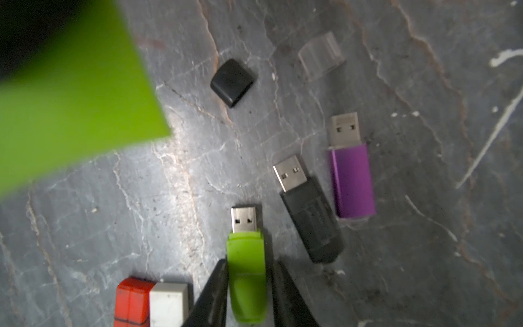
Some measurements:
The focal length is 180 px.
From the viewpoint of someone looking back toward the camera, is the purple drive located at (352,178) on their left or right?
Left

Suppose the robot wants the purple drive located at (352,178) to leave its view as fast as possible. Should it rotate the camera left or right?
Left

